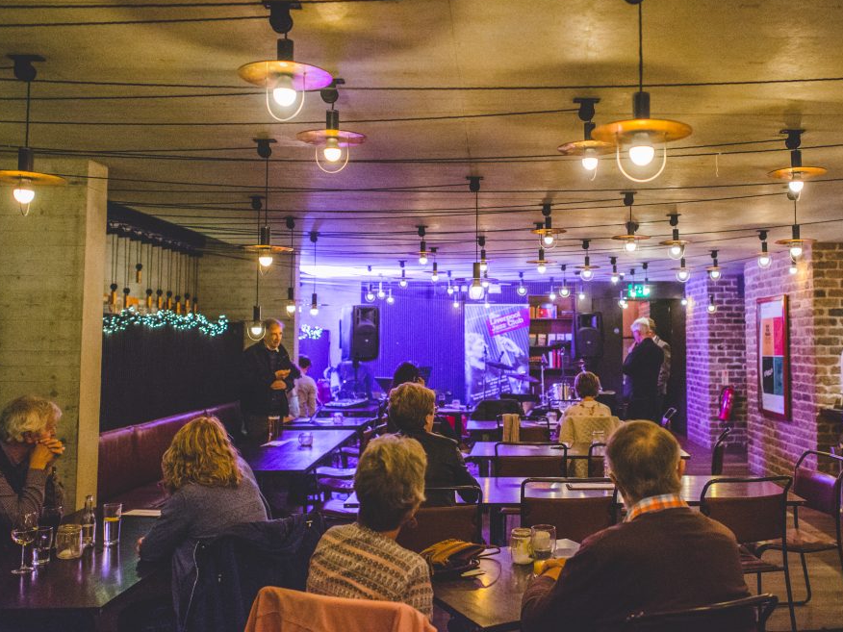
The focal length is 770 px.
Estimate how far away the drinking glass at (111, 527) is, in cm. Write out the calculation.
Edge pixels: (112, 503), (112, 545)
True size: about 17.3 cm
Size in pixels = 545 - 503 = 42 px
Depth = focal length * true size / size in pixels = 770 * 17.3 / 42 = 317.2 cm
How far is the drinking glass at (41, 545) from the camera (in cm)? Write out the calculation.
Edge pixels: (40, 526), (37, 569)
True size: about 16.1 cm
Size in pixels = sqrt((40 - 37)^2 + (569 - 526)^2) = 43 px
Depth = focal length * true size / size in pixels = 770 * 16.1 / 43 = 288.3 cm
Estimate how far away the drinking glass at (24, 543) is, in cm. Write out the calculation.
Edge pixels: (26, 513), (20, 575)
True size: about 22.5 cm
Size in pixels = sqrt((26 - 20)^2 + (575 - 513)^2) = 62 px
Depth = focal length * true size / size in pixels = 770 * 22.5 / 62 = 279.4 cm
